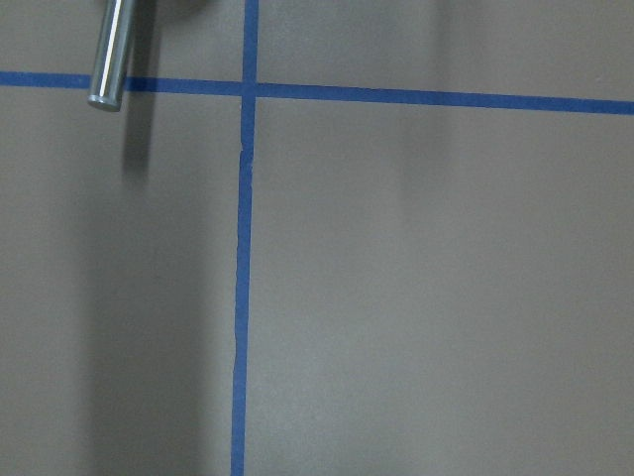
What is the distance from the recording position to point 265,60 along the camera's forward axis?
0.329 metres

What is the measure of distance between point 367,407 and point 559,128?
255 millimetres

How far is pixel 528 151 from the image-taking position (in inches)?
13.50

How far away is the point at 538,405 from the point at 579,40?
27.8 cm

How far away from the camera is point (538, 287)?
1.146 feet

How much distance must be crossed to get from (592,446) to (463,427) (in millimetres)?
107

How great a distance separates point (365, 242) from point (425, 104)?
4.36 inches

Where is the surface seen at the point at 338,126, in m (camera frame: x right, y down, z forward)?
(0.015, -0.080, 0.335)

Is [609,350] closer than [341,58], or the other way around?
[341,58]

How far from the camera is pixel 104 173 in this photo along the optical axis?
329mm

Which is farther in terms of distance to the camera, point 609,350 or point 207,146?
point 609,350

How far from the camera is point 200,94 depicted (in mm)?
329

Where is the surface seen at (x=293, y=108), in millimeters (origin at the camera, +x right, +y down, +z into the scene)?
(-18, -93, 332)

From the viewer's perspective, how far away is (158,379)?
339mm

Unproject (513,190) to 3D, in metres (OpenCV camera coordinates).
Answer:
(0.147, -0.034, 0.344)

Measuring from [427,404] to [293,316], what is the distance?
0.123m

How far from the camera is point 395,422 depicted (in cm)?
35.0

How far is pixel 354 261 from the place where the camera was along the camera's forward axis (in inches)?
13.43

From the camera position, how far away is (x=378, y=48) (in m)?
0.333

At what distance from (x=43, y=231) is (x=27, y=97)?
3.75 inches
